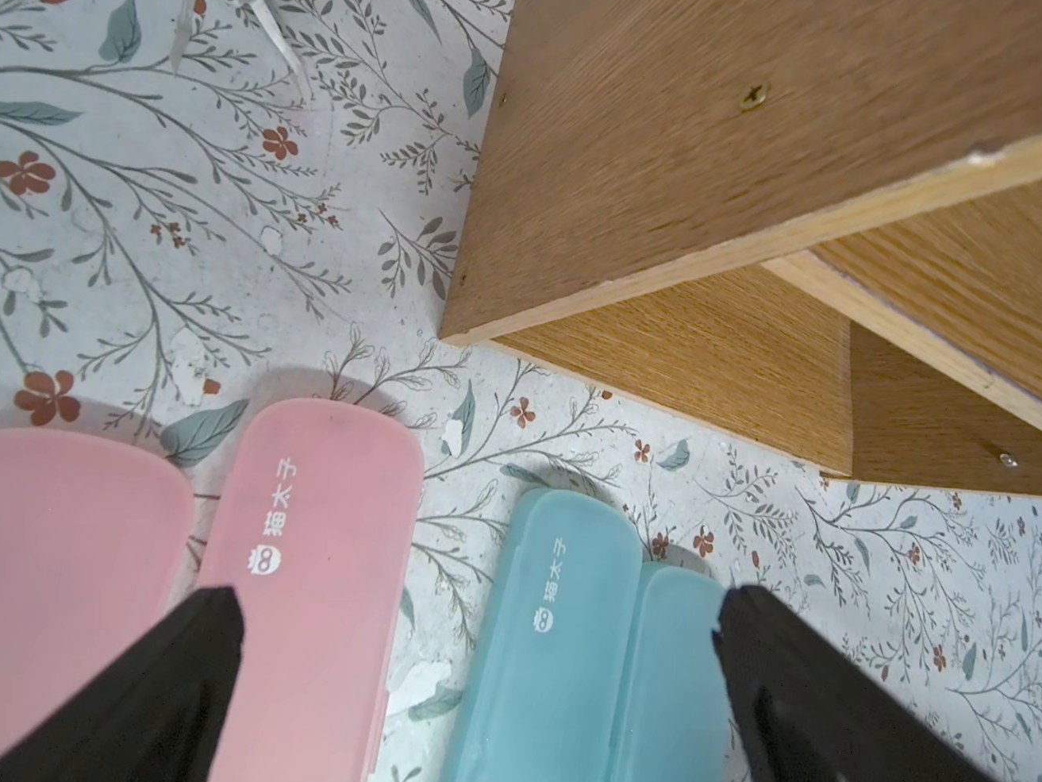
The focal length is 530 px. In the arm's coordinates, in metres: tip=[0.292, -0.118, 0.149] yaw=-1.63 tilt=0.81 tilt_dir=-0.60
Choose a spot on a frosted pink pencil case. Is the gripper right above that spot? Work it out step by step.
Frosted pink pencil case: pixel (311, 533)
Where the gripper would land: (338, 518)
Error right in the image ≈ -0.010 m
Error up in the image ≈ -0.005 m
Image right, in the arm's axes = (cos(yaw), sin(yaw)) = (cos(-1.63), sin(-1.63)) = (-0.059, -0.998)
Image up, in the arm's axes = (-sin(yaw), cos(yaw)) = (0.998, -0.059)
Move = error right * image right + error up * image up = -0.010 * (-0.059, -0.998) + (-0.005) * (0.998, -0.059) = (-0.004, 0.010) m
Target = tip + move = (0.292, -0.118) + (-0.004, 0.010) = (0.288, -0.108) m
Distance to move = sqrt((-0.004)^2 + 0.010^2) = 0.011 m
Lined up (within 0.02 m)? 0.011 < 0.02, so yes
